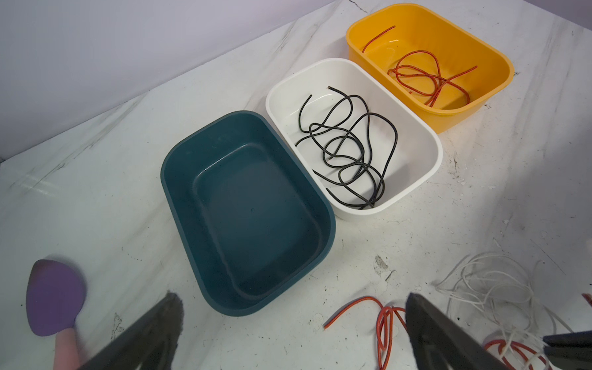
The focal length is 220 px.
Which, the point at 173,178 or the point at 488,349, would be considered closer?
the point at 488,349

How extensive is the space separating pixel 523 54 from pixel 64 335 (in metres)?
0.824

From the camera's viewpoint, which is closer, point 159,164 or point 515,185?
point 515,185

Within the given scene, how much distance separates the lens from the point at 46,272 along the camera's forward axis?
0.318m

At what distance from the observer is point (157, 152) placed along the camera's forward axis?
408mm

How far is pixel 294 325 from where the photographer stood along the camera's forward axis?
0.883 ft

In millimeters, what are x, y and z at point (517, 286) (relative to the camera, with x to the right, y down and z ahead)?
(256, 109, 259)

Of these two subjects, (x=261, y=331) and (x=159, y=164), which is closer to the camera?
(x=261, y=331)

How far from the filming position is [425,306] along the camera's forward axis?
86 millimetres

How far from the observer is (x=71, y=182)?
401 millimetres

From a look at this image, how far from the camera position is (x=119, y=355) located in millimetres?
62

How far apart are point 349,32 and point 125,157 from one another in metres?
0.458

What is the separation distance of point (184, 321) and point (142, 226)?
15.5 centimetres

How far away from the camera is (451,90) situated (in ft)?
1.274

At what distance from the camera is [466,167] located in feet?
1.074

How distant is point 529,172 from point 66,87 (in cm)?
80.8

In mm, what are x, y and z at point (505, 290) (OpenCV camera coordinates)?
(241, 113, 259)

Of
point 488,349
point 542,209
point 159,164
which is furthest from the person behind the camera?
point 159,164

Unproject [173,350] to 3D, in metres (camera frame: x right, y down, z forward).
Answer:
(-0.047, 0.059, 0.087)

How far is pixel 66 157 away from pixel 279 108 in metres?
0.425

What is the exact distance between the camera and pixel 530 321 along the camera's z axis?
0.245m

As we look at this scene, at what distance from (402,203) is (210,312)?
0.290 m

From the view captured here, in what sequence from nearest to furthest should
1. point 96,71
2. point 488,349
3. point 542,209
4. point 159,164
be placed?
point 488,349 < point 542,209 < point 159,164 < point 96,71
